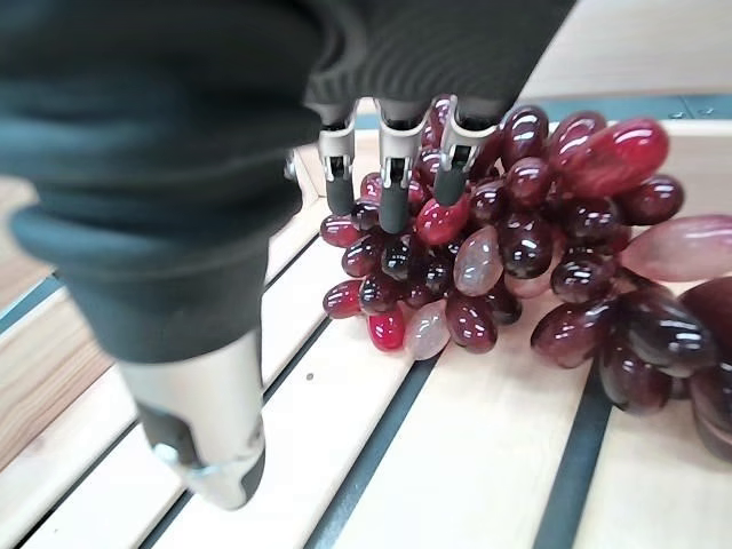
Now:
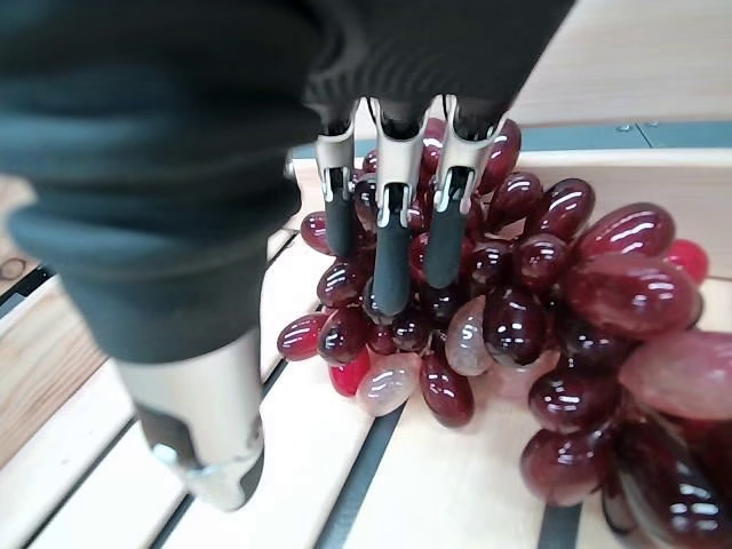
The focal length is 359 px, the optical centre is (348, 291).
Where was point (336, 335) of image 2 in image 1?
[372, 290]
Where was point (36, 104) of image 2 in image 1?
on the gripper
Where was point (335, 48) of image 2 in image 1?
on the gripper
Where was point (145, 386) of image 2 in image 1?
on the gripper
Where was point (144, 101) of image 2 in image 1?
on the gripper
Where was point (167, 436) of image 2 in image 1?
on the gripper
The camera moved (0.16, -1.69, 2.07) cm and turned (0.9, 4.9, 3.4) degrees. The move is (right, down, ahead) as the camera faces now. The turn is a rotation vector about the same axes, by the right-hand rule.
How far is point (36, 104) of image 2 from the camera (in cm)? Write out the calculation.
Match in image 1: it moves with the camera, so can't triangulate
Depth ≈ 4.0 cm
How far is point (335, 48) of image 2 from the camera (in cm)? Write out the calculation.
Match in image 1: it moves with the camera, so can't triangulate
Depth ≈ 5.3 cm
